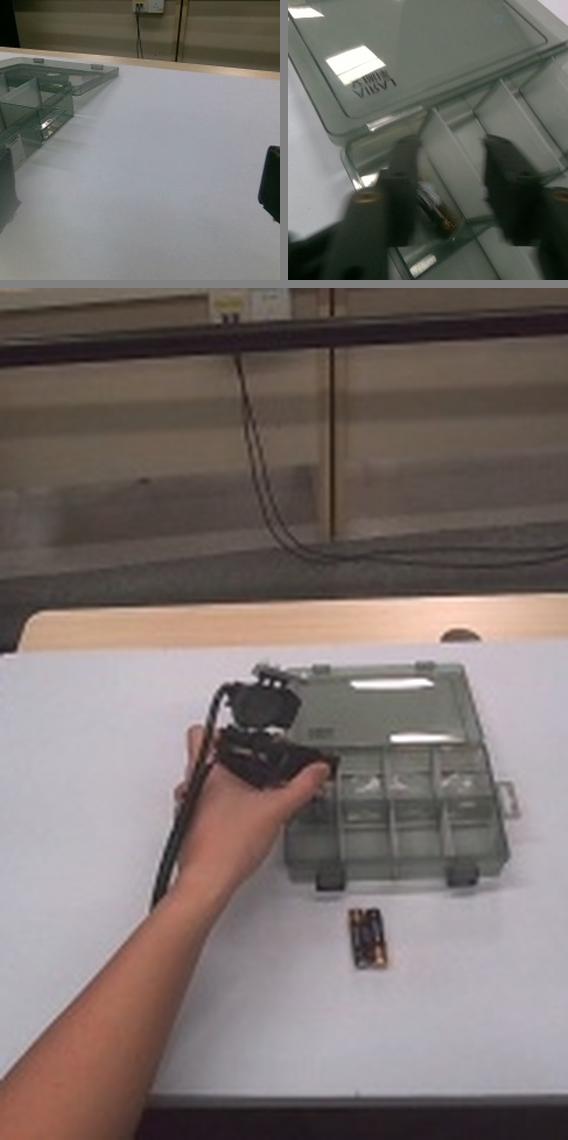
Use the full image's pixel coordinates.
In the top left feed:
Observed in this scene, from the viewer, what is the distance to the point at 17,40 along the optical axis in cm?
136.1

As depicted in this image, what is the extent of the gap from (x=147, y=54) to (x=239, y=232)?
59.37 inches

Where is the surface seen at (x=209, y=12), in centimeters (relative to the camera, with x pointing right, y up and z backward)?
(36.6, 68.1, -138.9)

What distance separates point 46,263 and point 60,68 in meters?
0.346

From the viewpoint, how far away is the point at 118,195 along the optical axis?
0.196 metres

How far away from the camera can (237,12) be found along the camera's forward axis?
136.7cm

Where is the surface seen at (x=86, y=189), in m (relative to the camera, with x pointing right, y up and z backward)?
(-0.043, -0.040, -0.199)

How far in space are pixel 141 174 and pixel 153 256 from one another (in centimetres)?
7.3

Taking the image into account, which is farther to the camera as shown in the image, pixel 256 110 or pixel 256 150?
pixel 256 110

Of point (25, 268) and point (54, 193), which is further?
point (54, 193)

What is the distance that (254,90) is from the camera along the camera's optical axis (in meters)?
0.358

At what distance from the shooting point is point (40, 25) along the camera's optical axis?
5.157ft

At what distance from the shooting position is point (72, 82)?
1.232 ft

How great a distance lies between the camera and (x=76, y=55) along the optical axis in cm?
56.1

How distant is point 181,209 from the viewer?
18.7 cm

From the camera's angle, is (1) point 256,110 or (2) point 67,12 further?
(2) point 67,12

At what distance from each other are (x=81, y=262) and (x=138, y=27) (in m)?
1.521
